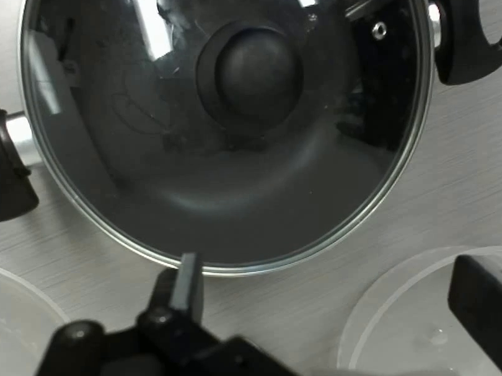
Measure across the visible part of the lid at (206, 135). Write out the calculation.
Physical size ≈ 23.9 cm
Endpoints: (35, 135), (417, 135)
Apparent size = 417 - 35 = 382 px
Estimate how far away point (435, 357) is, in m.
0.473
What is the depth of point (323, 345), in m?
0.451
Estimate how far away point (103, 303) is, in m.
0.398
